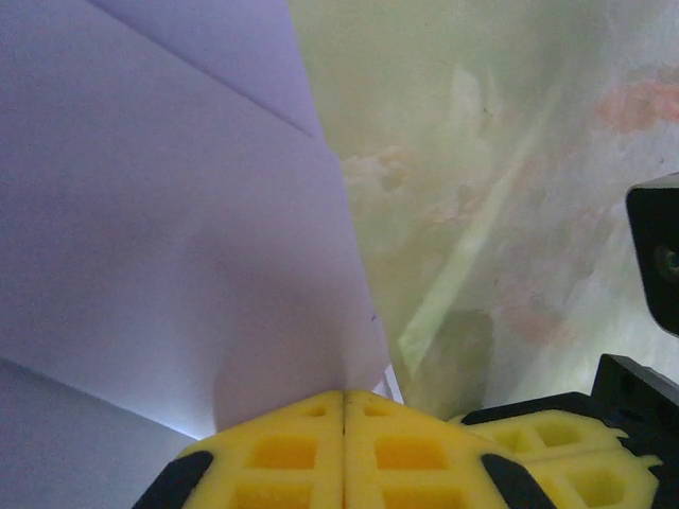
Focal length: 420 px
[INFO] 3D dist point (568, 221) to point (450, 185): 76 mm
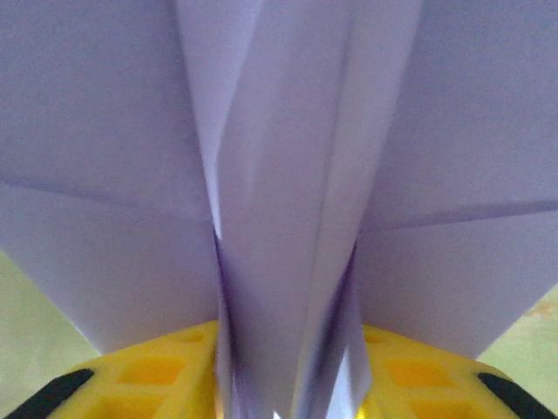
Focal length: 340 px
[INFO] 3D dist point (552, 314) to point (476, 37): 82 mm
